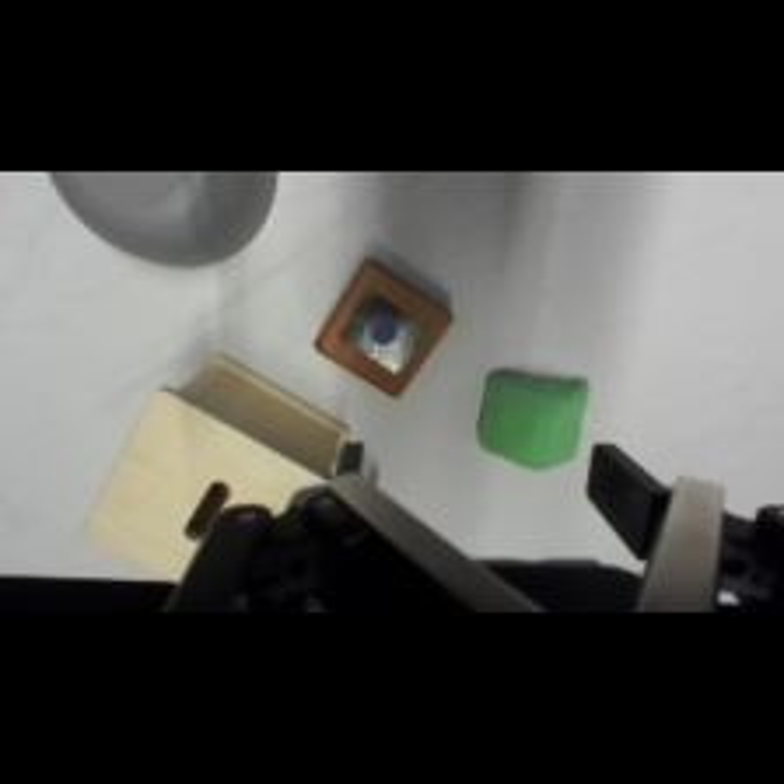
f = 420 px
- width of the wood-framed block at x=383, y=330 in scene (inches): 3.5
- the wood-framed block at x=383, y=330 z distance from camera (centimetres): 36.0
